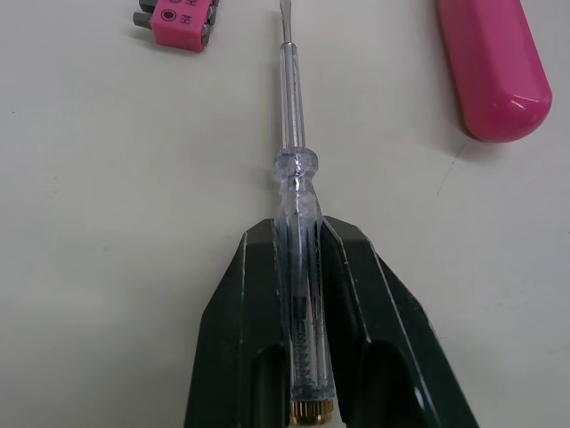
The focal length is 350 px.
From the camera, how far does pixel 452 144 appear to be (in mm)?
117

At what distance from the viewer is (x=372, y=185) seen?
11.0 centimetres

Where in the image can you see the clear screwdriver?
(295, 168)

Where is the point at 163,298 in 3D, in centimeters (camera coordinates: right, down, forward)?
(-3.4, 2.3, 9.6)

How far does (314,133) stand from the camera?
0.114m

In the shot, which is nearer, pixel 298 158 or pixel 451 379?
pixel 451 379

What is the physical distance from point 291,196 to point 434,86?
0.230ft

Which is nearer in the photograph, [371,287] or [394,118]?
[371,287]

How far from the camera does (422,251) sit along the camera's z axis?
0.349 feet

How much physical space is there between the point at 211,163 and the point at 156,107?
2.9 cm

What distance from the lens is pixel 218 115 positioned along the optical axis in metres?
0.115

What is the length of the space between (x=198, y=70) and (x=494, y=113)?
9.9cm

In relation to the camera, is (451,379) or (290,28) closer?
(451,379)

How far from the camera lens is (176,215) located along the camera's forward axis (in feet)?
0.341

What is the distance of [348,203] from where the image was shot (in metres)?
0.107

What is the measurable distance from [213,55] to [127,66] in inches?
1.19

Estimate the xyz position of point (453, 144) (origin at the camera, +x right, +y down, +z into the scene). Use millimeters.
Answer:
(57, -24, 117)

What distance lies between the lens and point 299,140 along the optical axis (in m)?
0.107
